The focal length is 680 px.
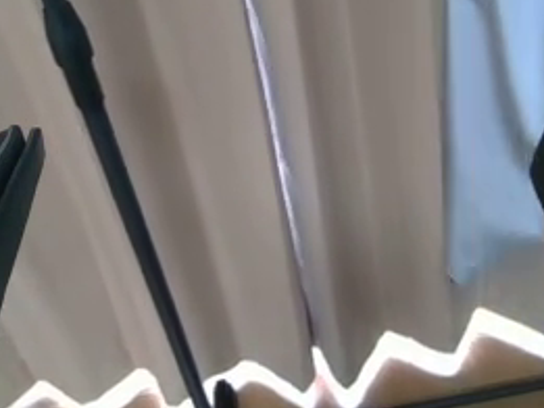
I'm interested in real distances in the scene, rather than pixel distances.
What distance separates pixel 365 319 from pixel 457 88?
485 mm

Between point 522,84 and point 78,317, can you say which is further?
point 78,317

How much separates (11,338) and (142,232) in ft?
1.898

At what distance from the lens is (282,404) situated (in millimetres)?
1246

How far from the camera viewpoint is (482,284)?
3.813 feet

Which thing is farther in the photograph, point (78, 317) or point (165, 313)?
point (78, 317)

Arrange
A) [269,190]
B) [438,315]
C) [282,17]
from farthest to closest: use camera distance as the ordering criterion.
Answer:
[438,315], [269,190], [282,17]

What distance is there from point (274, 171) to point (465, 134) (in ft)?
0.828

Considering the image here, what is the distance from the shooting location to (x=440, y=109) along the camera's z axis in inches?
34.78

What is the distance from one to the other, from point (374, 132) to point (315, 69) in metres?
0.147

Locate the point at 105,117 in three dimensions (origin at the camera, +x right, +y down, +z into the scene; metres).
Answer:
(-0.153, -0.079, 0.614)

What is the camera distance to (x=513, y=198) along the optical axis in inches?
37.92

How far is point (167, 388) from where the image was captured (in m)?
1.269

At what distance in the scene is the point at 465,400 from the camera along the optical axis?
47.09 inches

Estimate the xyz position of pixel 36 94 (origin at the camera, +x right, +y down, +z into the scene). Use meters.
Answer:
(-0.287, -0.133, 0.812)

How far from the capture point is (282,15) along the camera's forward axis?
0.741 meters

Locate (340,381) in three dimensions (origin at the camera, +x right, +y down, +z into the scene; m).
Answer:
(0.119, 0.316, 1.246)

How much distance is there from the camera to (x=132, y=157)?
2.975ft

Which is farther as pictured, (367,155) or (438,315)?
(438,315)

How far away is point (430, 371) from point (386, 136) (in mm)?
520

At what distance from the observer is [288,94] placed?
818 mm

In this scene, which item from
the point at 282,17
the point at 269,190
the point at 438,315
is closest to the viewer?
the point at 282,17

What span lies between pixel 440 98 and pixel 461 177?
130 millimetres
